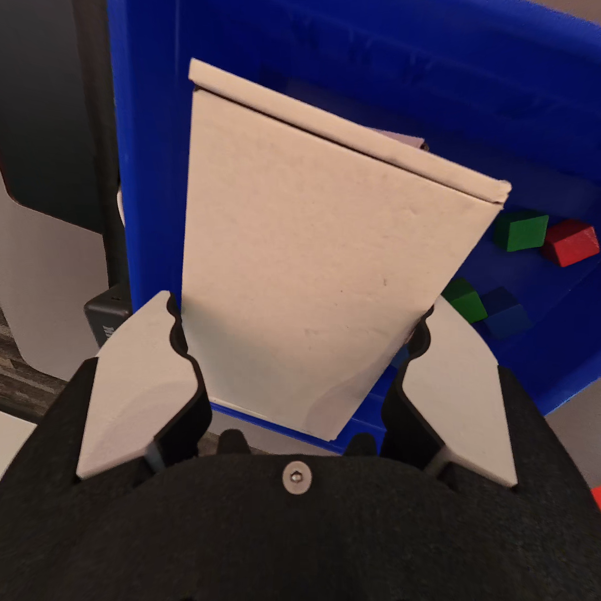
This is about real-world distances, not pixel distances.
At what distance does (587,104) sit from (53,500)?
0.604 feet

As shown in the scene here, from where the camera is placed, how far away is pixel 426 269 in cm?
9.4

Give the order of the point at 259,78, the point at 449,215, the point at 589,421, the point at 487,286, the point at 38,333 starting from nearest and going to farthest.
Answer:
the point at 449,215, the point at 259,78, the point at 487,286, the point at 589,421, the point at 38,333

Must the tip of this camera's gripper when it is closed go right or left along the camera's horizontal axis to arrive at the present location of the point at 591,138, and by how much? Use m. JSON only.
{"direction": "right", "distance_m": 0.124}

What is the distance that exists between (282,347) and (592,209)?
216 millimetres

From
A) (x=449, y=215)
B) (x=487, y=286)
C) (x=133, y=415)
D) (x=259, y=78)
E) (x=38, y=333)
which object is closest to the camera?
(x=133, y=415)

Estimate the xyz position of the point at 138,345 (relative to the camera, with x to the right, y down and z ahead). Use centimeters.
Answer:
(-5.5, 1.5, 8.5)

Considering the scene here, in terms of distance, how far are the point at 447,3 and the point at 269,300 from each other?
105mm

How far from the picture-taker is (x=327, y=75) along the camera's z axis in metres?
0.13

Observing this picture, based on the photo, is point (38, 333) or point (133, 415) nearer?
point (133, 415)

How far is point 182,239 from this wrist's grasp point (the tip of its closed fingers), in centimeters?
7.5

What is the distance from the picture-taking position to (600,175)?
0.14 meters

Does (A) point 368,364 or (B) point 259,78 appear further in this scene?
(B) point 259,78

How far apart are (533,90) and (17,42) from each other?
1.007 ft

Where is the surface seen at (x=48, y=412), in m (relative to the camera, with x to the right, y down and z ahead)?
(-0.063, 0.028, 0.064)

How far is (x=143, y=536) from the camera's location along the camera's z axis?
1.64 inches

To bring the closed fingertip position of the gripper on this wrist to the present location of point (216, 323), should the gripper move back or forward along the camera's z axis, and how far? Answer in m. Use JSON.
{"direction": "back", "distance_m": 0.021}

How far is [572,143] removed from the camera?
0.383ft

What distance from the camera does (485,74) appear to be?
88mm

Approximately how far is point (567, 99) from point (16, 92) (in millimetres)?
334

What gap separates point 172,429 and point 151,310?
0.183ft

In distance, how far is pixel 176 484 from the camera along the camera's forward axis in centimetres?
4.8

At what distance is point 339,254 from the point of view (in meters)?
0.10

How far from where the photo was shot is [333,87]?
14.8 centimetres

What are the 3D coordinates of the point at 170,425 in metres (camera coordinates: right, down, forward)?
(-0.032, 0.031, 0.062)

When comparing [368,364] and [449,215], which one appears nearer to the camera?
[449,215]

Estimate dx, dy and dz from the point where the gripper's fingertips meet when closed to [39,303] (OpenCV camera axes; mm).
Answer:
(-315, 12, 162)
